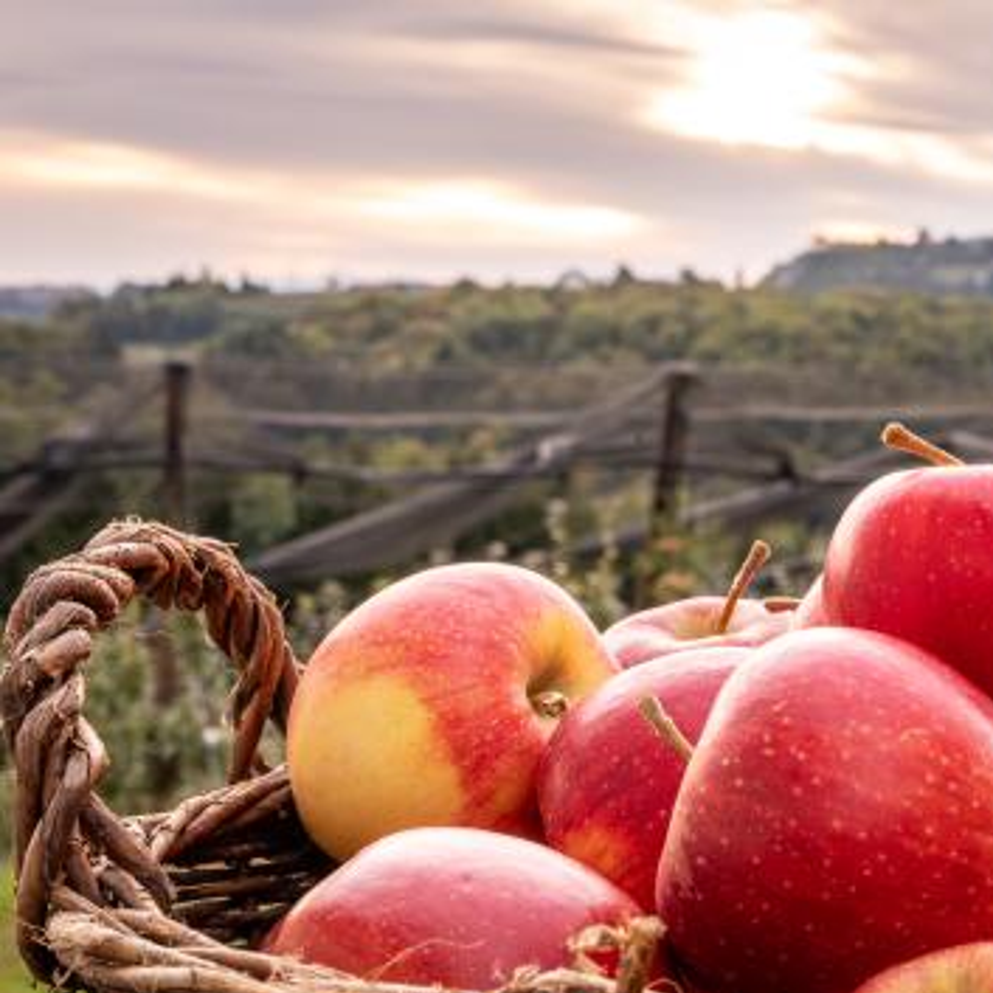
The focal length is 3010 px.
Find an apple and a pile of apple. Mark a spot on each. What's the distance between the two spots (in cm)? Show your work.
Apple: pixel (845, 825), depth ≈ 59.6 cm
Pile of apple: pixel (910, 789), depth ≈ 59.9 cm
Difference in the image plane ≈ 1.5 cm
Depth difference = 59.9 - 59.6 = 0.3 cm
Total distance = sqrt(difference in the image plane^2 + depth difference^2) = sqrt(1.5^2 + 0.3^2) = 1.5 cm
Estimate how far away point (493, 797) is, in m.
0.71
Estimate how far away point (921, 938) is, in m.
0.60
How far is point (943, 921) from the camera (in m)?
0.60
